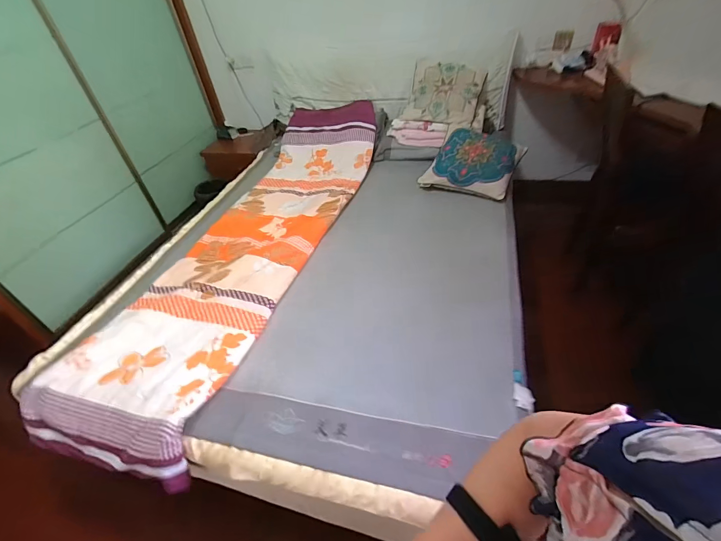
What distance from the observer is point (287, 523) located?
47.58 inches

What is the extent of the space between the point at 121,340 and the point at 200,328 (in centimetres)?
25.9

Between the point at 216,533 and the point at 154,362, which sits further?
the point at 216,533

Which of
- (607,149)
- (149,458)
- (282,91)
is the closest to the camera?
(149,458)

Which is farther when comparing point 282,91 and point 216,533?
point 282,91

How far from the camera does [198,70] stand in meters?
2.334

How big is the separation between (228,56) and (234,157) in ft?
1.978

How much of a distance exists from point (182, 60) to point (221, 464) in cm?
238.1

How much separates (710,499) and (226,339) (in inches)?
44.07

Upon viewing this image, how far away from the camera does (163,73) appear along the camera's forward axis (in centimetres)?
222.3

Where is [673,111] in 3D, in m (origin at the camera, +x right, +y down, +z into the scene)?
(1.068, -0.542, 1.225)

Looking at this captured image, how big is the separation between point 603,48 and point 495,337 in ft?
4.939

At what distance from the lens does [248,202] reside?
5.712 feet

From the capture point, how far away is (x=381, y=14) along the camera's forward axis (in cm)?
193.1

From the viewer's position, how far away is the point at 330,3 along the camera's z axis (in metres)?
1.996

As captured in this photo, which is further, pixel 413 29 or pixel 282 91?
pixel 282 91

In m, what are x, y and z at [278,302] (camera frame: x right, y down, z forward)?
(-0.284, 0.110, 1.241)

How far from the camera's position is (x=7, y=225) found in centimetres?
163.4

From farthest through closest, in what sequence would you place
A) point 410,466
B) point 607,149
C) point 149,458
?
point 607,149
point 149,458
point 410,466

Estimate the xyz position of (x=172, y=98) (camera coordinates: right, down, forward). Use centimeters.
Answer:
(-120.8, -110.6, 230.2)

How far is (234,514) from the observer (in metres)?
1.243

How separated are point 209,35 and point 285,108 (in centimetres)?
62.3

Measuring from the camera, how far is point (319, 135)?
81.34 inches
